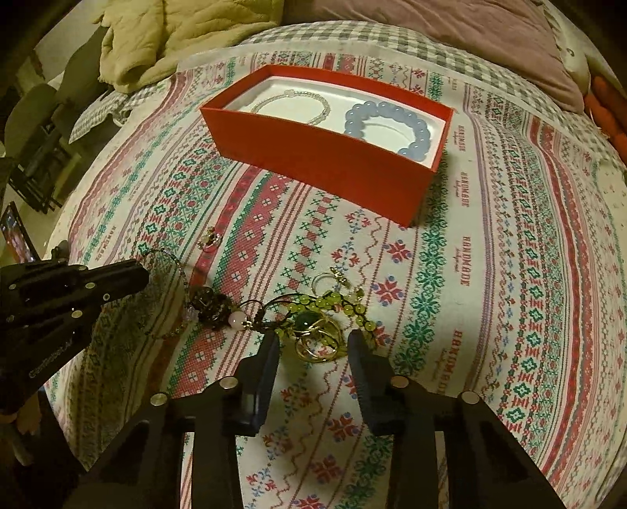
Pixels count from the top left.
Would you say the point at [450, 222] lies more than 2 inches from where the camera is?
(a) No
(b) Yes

(b) Yes

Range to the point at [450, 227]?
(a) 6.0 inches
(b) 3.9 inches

(a) 6.0 inches

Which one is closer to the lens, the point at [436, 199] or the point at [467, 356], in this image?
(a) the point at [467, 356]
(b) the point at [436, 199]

(a) the point at [467, 356]

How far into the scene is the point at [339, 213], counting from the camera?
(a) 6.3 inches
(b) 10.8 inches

(a) 6.3 inches

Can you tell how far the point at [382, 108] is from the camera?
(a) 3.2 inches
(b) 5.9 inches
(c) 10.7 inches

(b) 5.9 inches

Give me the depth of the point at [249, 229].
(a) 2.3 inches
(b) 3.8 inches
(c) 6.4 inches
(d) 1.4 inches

(c) 6.4 inches

